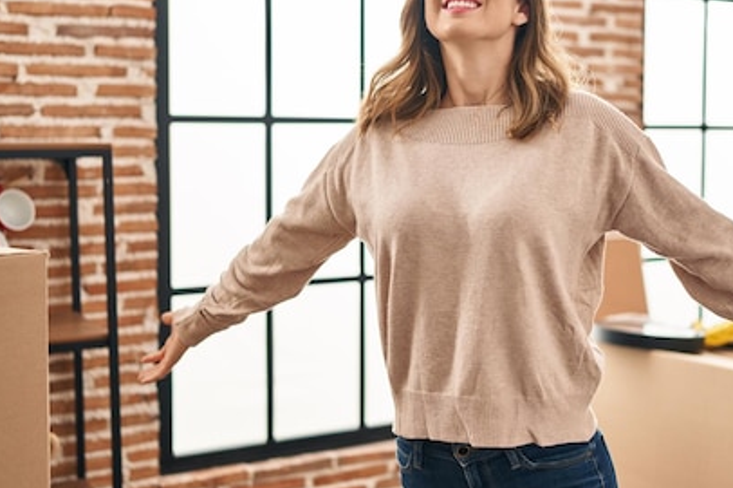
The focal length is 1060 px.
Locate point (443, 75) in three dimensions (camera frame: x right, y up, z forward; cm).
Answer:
(13, 29, 184)

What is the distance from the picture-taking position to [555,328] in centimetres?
163

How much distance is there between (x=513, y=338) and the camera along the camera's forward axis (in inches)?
62.9

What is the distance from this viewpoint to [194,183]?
328 cm

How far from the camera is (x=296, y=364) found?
11.5 ft

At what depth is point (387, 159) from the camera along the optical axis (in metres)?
1.73

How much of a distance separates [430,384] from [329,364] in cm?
193

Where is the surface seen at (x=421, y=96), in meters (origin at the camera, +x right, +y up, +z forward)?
(0.09, 0.25, 1.79)

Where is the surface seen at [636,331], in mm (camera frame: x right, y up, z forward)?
(649, -211, 2524)

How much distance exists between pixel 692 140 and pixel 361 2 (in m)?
1.65

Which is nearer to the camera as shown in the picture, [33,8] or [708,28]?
[33,8]

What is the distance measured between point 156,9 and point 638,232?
1.89m

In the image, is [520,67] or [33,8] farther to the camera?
[33,8]

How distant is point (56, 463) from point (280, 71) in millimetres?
1350

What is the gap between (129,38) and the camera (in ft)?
9.83

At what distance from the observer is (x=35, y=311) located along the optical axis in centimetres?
126

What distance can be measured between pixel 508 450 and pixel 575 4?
99.7 inches

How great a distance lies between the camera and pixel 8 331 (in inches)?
48.2

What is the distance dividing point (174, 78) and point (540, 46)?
169 centimetres

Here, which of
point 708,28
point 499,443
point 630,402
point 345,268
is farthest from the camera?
point 708,28

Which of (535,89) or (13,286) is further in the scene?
(535,89)

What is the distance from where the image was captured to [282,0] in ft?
11.1

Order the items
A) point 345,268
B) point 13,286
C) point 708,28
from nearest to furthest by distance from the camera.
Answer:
point 13,286, point 345,268, point 708,28
